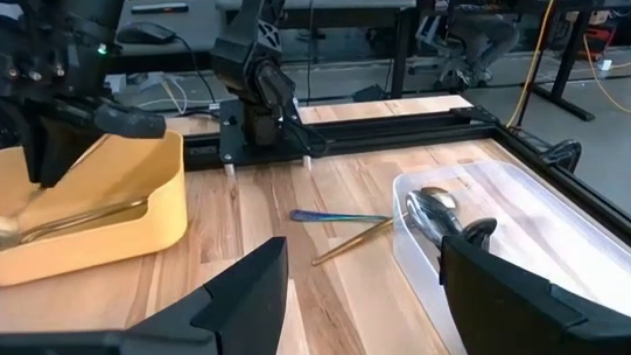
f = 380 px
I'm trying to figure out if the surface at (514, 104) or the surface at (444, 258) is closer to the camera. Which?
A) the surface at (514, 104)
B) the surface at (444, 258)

B

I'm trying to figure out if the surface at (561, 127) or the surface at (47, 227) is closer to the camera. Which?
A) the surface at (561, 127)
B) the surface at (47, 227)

B

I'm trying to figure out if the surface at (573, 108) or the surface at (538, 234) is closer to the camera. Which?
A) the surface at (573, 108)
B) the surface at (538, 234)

B

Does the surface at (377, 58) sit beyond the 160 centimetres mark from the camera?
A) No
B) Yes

B

